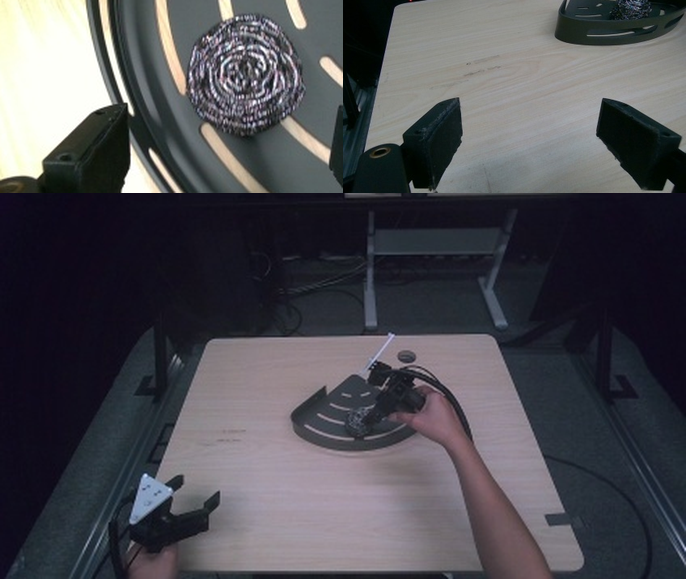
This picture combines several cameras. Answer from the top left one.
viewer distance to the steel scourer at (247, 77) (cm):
14.0
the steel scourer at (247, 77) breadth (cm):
5.4
